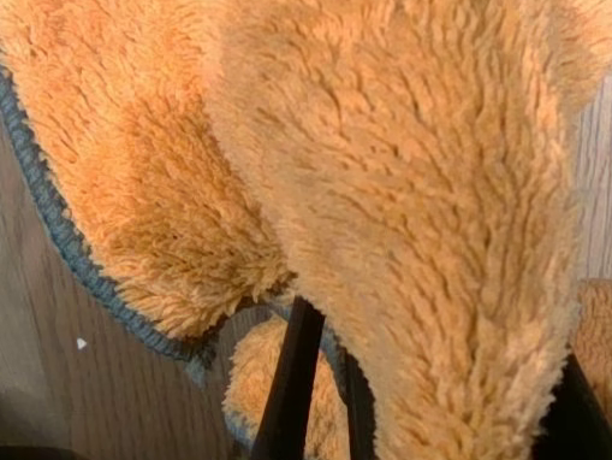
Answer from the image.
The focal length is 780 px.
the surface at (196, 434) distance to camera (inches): 21.1
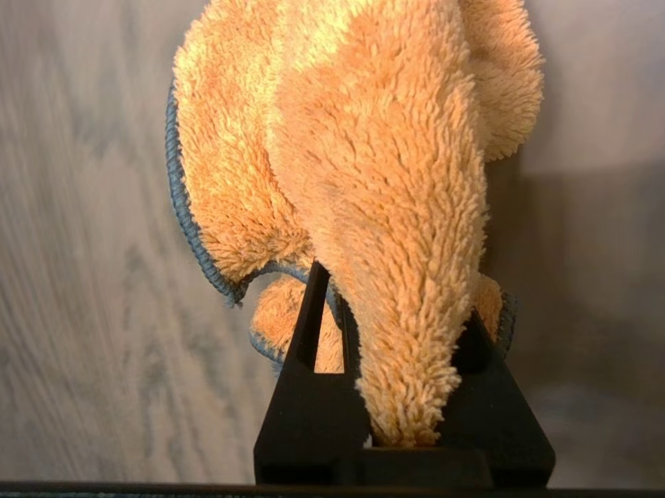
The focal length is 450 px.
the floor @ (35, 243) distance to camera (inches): 9.5
